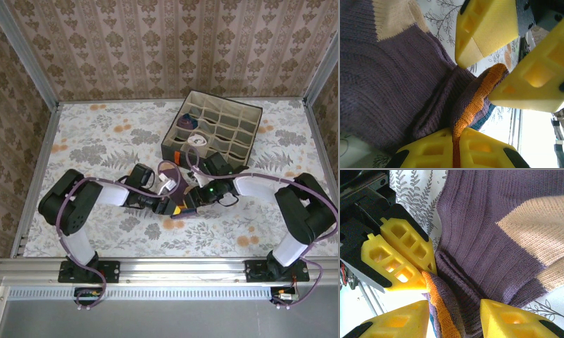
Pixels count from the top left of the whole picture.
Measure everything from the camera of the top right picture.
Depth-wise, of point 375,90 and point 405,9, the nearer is point 375,90.
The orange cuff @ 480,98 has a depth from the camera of 8.8 centimetres.
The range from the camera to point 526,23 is 11.4 centimetres.
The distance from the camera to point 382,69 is 8.1 centimetres.
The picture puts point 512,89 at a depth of 7.0 centimetres.
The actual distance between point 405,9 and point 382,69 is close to 5.2 centimetres.
